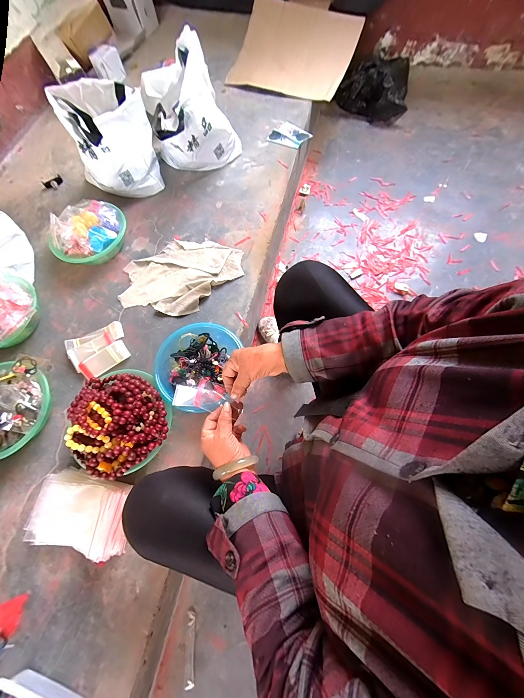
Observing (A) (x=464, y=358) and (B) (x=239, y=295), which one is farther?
(B) (x=239, y=295)

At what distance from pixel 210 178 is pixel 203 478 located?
3.428ft

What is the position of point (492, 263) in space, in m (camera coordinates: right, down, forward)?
(0.856, -0.315, 1.007)

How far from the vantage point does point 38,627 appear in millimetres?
496

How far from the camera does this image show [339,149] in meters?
1.334

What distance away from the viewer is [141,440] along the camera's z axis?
540 mm

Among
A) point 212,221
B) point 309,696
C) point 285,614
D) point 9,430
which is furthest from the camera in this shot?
point 212,221

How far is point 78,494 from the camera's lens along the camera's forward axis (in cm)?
55.2

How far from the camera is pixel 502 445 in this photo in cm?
14.1

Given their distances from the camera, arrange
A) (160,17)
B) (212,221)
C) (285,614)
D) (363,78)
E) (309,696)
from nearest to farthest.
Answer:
(309,696)
(285,614)
(212,221)
(363,78)
(160,17)

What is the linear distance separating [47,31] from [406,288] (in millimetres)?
1867

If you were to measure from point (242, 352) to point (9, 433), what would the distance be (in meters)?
0.629

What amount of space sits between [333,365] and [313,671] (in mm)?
306

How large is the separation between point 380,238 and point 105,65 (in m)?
1.516

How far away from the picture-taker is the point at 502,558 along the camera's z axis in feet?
0.393

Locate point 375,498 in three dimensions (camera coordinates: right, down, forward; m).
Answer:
(0.088, 0.118, 0.199)

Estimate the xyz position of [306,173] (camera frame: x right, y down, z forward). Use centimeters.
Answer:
(21.0, -84.1, 129.2)

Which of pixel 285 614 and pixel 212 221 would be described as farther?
pixel 212 221

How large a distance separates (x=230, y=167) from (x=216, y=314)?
2.173 feet

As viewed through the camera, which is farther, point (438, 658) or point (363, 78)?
point (363, 78)

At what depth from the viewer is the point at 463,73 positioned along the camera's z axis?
153.4 cm

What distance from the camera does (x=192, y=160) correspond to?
93.6 cm

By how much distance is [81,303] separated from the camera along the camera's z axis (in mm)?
794
